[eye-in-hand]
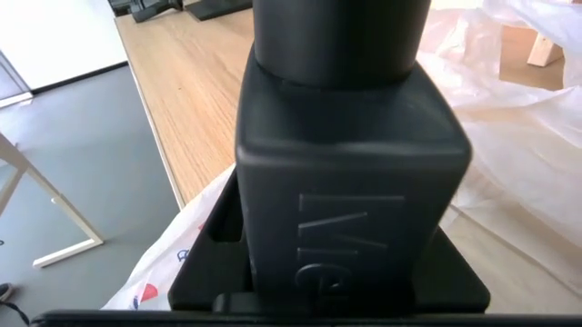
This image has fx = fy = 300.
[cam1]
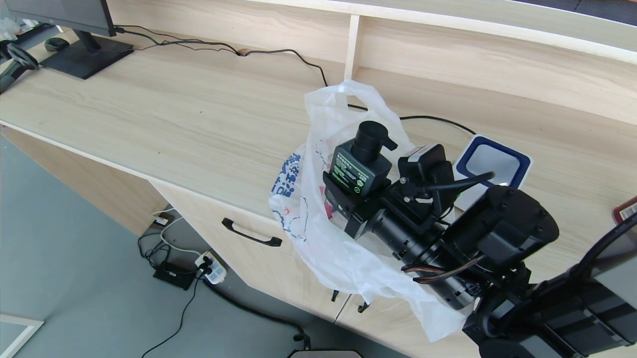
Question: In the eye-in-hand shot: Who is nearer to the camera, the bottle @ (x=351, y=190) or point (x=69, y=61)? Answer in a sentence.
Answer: That's the bottle @ (x=351, y=190).

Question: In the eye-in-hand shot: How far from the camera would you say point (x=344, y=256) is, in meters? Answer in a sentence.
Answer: The camera is 0.064 metres from point (x=344, y=256).

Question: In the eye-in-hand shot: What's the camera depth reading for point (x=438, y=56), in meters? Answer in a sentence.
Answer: It's 0.226 metres away.

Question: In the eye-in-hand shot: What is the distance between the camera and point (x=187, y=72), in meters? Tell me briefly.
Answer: Approximately 0.492 metres.

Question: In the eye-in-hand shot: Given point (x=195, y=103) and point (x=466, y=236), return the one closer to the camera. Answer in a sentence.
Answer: The closer one is point (x=466, y=236).

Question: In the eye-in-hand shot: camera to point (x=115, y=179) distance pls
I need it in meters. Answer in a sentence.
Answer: Point (x=115, y=179) sits about 1.767 metres away.

